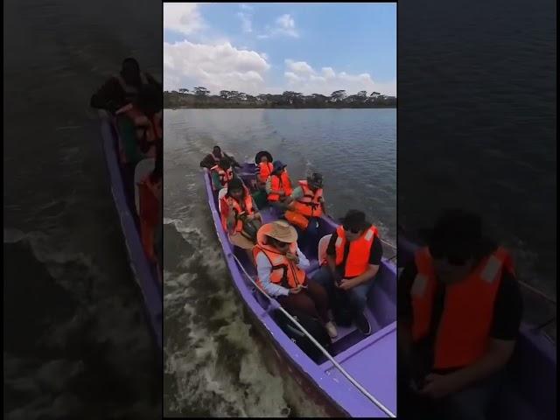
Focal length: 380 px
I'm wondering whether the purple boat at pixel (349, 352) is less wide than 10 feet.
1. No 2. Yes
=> 2. Yes
